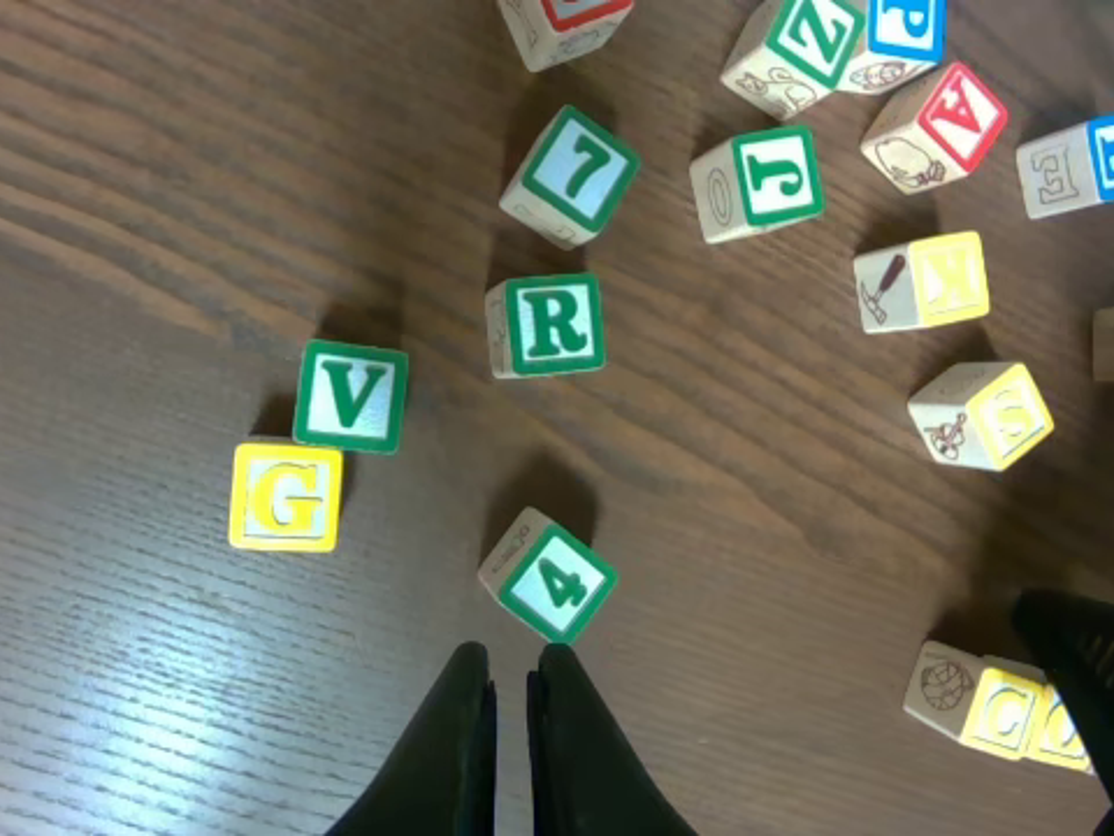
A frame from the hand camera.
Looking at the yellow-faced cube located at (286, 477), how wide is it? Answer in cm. Around 3.0 centimeters.
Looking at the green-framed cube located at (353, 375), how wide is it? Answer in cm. Around 3.0 centimeters.
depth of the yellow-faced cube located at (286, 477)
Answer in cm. Around 21.6 centimeters.
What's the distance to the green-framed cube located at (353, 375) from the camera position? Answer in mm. Around 219 millimeters.
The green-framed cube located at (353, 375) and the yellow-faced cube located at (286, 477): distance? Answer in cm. Around 3.5 centimeters.
